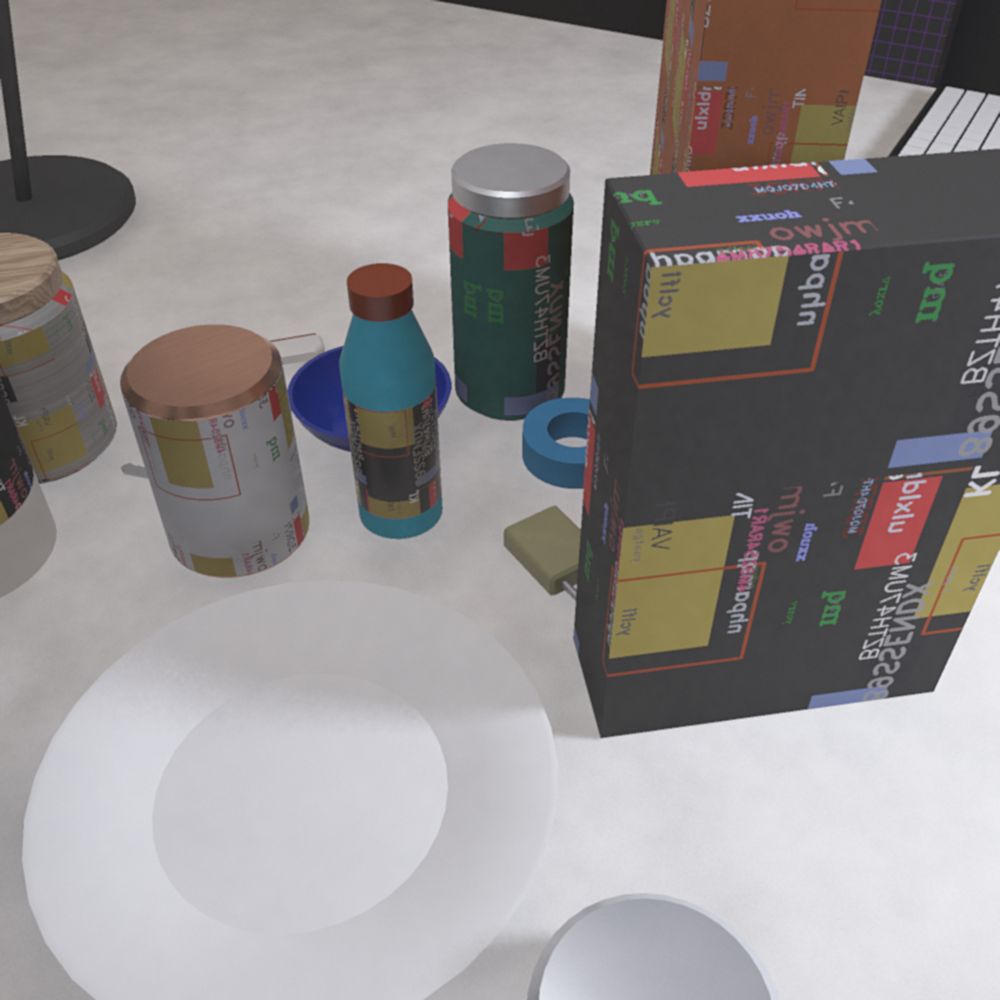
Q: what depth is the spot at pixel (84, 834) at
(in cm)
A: 40.7 cm
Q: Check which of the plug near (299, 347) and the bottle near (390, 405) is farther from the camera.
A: the plug
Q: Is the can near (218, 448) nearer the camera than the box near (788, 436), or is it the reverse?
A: the box
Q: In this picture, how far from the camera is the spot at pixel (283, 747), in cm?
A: 44.6 cm
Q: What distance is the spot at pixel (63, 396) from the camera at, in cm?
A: 55.2 cm
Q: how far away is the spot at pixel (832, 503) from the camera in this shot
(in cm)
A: 37.4 cm
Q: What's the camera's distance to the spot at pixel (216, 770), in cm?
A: 43.8 cm
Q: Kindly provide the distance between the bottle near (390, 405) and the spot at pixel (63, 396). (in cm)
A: 19.4 cm
